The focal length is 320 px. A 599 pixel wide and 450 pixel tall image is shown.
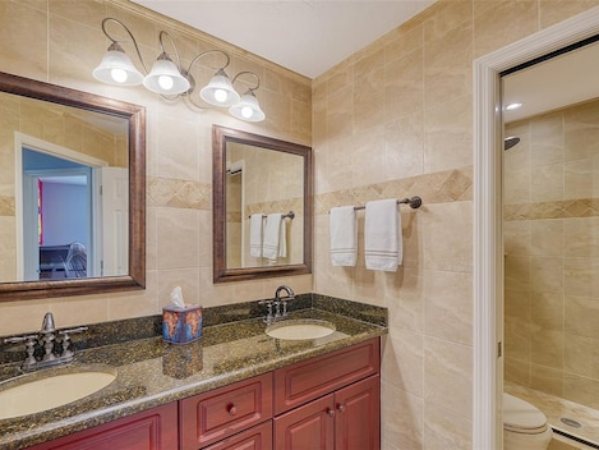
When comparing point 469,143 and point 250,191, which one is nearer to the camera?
point 469,143

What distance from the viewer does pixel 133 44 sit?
55.7 inches

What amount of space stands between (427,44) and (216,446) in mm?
1882

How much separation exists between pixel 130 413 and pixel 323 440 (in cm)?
89

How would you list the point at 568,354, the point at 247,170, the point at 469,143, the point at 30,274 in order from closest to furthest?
the point at 30,274
the point at 469,143
the point at 247,170
the point at 568,354

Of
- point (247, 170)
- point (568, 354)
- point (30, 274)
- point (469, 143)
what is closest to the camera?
point (30, 274)

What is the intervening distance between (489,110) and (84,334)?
187cm

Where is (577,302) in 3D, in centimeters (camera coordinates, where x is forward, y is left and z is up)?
(250, -206, -57)

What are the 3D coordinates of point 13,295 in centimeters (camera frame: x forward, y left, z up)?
(111, 107, -26)

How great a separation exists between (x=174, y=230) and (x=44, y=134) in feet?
2.11

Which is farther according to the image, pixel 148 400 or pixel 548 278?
pixel 548 278

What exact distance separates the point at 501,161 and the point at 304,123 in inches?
45.3

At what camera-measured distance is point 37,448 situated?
0.76 metres

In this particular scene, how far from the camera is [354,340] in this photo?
1499mm

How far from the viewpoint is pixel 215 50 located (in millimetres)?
1671

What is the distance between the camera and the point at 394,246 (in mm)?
1544

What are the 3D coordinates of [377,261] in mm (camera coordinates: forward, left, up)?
(1605, -380, -180)

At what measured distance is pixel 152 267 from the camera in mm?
1439

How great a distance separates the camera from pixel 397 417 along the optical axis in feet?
5.31

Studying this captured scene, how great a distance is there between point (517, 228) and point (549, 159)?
575mm

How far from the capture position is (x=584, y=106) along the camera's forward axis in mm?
2416

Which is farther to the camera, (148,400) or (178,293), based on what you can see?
(178,293)

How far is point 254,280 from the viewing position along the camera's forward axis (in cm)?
182
